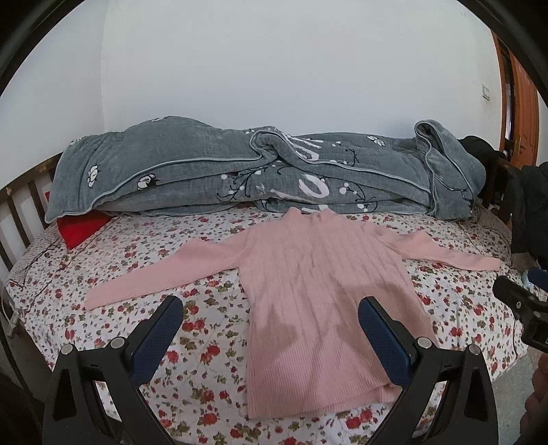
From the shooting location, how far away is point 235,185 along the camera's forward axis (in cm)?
60.5

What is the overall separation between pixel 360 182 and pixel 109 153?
34.10 inches

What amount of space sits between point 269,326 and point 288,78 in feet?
2.944

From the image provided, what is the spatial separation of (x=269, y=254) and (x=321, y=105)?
2.295ft

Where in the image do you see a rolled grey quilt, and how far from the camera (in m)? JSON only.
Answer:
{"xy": [260, 171], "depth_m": 0.603}

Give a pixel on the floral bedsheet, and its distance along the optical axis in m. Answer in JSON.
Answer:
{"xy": [212, 338], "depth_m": 0.296}

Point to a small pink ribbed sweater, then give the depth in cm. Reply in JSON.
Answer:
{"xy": [308, 274], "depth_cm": 40.5}

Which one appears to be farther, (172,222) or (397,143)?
(397,143)

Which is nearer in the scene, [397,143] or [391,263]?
[391,263]

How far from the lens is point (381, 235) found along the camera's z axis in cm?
51.5

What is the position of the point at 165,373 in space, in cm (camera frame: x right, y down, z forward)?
(-16.0, 20.7, 24.2)

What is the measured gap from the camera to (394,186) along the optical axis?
579mm

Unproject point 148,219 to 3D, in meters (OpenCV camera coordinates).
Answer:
(-0.432, -0.066, 0.651)

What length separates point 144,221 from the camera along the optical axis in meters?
0.642

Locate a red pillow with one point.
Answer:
[82, 227]

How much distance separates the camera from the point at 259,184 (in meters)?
0.595

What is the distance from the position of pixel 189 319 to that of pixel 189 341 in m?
0.044

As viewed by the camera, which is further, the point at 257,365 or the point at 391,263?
the point at 391,263

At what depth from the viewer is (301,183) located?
595 mm

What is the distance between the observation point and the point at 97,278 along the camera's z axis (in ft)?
1.306

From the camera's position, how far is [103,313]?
1.022 feet
